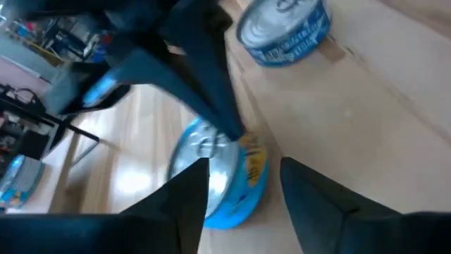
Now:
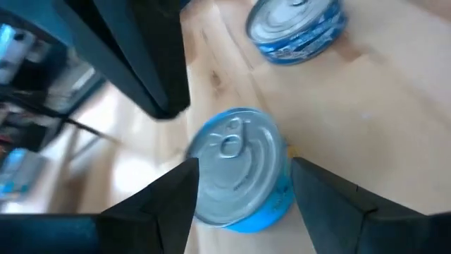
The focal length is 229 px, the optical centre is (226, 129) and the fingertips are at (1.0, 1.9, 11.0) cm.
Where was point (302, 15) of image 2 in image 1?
[288, 20]
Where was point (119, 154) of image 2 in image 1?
[117, 160]
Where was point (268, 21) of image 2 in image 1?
[257, 26]
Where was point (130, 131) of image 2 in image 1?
[128, 135]
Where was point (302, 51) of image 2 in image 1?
[289, 54]
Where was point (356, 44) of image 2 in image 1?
[340, 46]
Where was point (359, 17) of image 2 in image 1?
[341, 22]
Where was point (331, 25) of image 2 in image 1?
[315, 29]
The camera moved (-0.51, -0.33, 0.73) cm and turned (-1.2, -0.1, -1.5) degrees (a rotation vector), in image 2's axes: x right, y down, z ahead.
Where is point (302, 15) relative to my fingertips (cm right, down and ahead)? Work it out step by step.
Same point in image 1: (288, 20)
Lens distortion: small
With the camera's turn undone = (288, 20) rotated by (1.2, 0.1, 1.5) degrees = (292, 16)
Disparity in x = 292 − 302 = -10 px
Pixels from centre = 292 − 226 = 66 px
Depth = (focal length × move right − pixels from centre × move ahead) ÷ disparity = (229 × (-0.51) − 66 × 0.73) ÷ (-10) = (-116.79 − 48.18) ÷ (-10) = -164.97 ÷ (-10) = 16.5 cm
Right of the camera = (x − centre x) × depth ÷ focal length = (302 − 226) × 16.5 ÷ 229 = 5.5 cm
Down from the camera = (y − centre y) × depth ÷ focal length = (15 − 129) × 16.5 ÷ 229 = -8.2 cm
From the fingertips = (right, down, depth) − fingertips = (5.5, -8.2, 16.5) − (1.0, 1.9, 11.0) = (4.5, -10.1, 5.5) cm
If I closed now, would that point be between the fingertips? no
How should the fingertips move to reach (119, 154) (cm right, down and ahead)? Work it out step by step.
Same point in image 1: (117, 160)
Lens distortion: small
With the camera's turn undone = (117, 160) rotated by (1.2, 0.1, 1.5) degrees = (117, 152)
Disparity in x = 117 − 119 = -2 px, too small to triangulate
Estimated depth ≈ 29.5 cm
Right of the camera = (x − centre x) × depth ÷ focal length = (119 − 226) × 29.5 ÷ 229 = -13.8 cm
Down from the camera = (y − centre y) × depth ÷ focal length = (154 − 129) × 29.5 ÷ 229 = 3.2 cm
From the fingertips = (right, down, depth) − fingertips = (-13.8, 3.2, 29.5) − (1.0, 1.9, 11.0) = (-14.8, 1.3, 18.5) cm
If I closed now, would that point be between the fingertips? no
